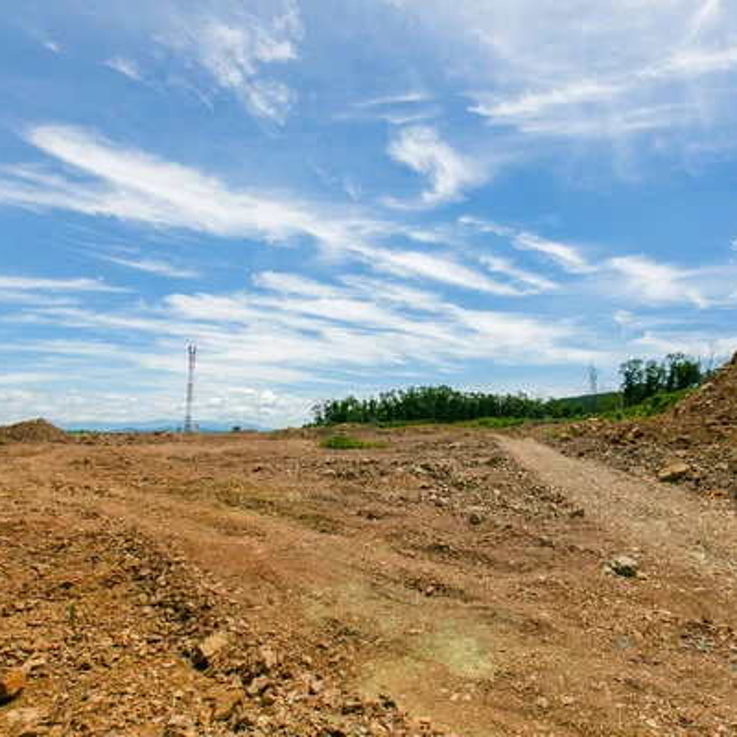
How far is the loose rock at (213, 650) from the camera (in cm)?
499.2
